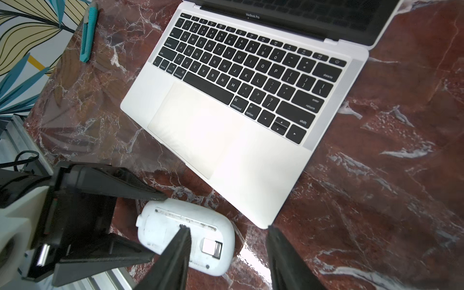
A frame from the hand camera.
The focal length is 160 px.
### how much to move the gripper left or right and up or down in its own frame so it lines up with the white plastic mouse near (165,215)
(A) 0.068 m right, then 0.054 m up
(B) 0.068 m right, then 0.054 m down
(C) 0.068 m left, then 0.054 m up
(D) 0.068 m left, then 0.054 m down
D

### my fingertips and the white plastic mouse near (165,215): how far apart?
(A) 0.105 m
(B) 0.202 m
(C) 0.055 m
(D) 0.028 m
A

